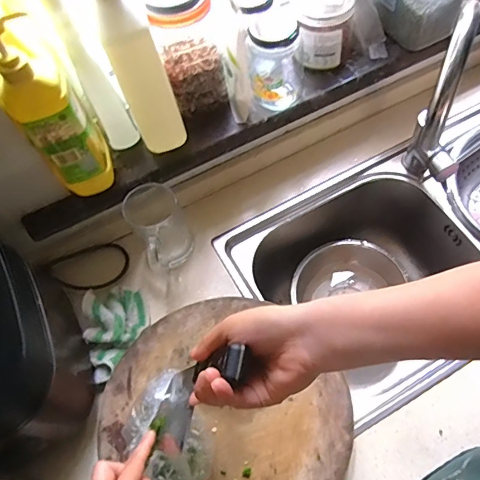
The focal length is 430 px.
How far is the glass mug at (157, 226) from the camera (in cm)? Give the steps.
Edge pixels: (139, 186), (179, 266)
Real size: about 14.2 cm
Apparent size = sqrt((179 - 139)^2 + (266 - 186)^2) = 89 px
Distance = focal length * real size / apparent size = 430 * 14.2 / 89 = 68.6 cm
